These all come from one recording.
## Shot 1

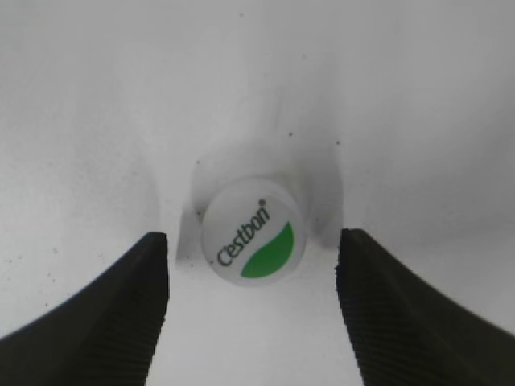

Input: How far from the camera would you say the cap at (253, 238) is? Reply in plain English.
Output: The cap at (253, 238) sits about 107 millimeters away.
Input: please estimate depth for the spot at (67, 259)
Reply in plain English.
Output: Approximately 124 millimeters.
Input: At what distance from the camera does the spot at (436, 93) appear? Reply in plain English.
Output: I'd estimate 109 millimeters.
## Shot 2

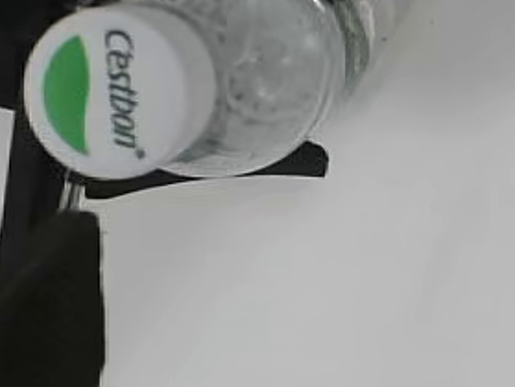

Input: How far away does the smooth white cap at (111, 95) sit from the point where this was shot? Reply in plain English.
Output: I'd say 160 millimeters.
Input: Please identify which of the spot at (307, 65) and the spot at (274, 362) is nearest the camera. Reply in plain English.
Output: The closer one is the spot at (307, 65).
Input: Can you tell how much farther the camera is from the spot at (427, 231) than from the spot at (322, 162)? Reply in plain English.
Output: Approximately 58 millimeters.
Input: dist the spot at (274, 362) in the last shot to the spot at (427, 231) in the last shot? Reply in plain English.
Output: Around 80 millimeters.
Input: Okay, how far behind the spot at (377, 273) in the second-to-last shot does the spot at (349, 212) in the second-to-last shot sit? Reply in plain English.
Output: Close to 27 millimeters.
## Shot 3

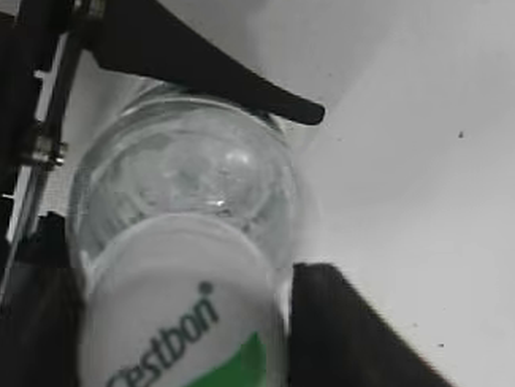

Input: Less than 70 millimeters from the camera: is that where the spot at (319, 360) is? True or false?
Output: false
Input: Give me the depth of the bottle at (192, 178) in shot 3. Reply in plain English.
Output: About 167 millimeters.
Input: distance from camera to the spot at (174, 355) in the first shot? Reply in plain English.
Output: Around 133 millimeters.
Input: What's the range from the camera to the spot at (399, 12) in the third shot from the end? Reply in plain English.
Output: 104 millimeters from the camera.
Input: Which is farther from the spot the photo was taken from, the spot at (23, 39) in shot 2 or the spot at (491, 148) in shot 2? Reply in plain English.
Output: That would be the spot at (491, 148) in shot 2.
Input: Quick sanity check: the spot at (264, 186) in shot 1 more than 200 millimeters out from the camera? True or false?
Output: false
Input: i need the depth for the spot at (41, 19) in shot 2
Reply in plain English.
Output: 237 millimeters from the camera.
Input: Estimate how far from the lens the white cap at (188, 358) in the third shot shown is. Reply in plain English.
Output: Estimated at 109 millimeters.
